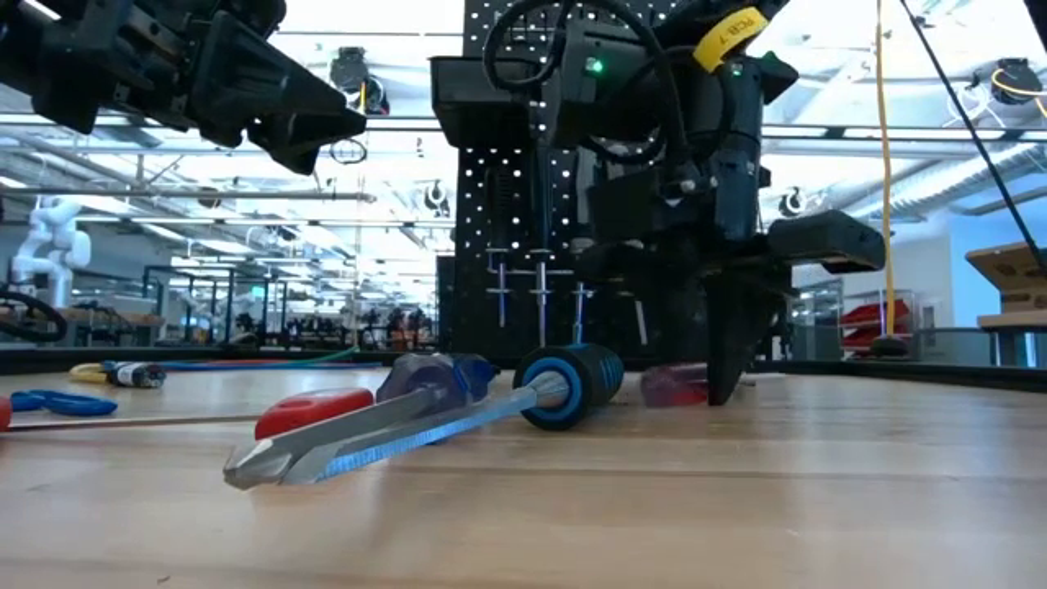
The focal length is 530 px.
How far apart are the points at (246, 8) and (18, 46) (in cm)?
14.7
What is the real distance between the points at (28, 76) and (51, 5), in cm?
5.1
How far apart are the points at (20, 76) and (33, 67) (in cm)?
1.1
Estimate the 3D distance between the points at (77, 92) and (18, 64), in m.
0.046
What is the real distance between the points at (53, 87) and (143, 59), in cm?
12.1
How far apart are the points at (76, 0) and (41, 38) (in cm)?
3.5
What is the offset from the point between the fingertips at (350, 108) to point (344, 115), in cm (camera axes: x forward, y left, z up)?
1.5, 0.9, 0.1
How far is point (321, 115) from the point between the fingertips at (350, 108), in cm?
3.3
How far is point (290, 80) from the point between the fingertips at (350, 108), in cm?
3.6
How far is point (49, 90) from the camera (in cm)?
34.7
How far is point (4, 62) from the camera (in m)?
0.346
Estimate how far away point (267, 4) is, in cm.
36.0
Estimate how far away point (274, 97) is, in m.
0.308
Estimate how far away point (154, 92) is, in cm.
27.8
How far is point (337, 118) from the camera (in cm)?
34.5
